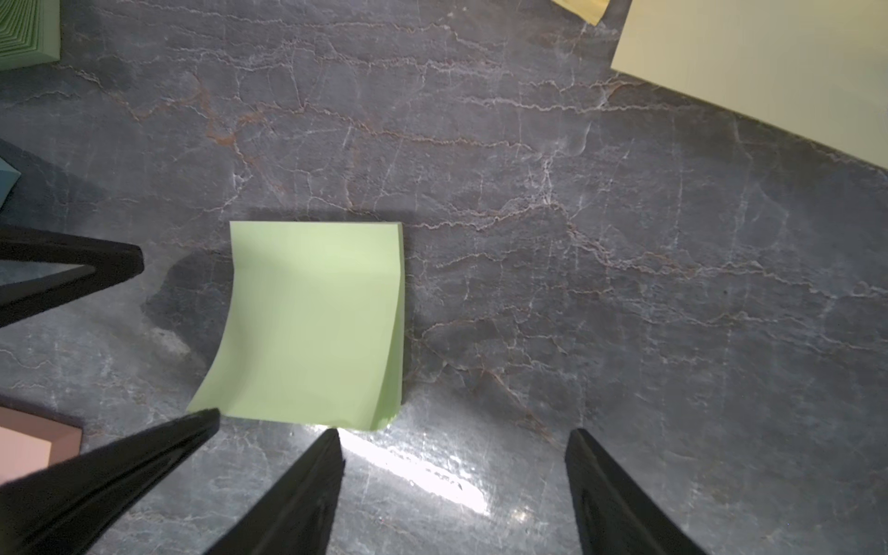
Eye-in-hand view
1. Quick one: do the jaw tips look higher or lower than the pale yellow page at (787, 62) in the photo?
Lower.
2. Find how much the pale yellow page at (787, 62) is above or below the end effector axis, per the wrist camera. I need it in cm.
Up 10.1 cm.
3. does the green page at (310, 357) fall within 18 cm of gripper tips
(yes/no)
Yes.
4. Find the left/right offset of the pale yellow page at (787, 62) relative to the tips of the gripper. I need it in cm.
Right 13.4 cm.
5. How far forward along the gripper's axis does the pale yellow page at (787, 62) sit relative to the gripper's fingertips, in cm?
8.5 cm.
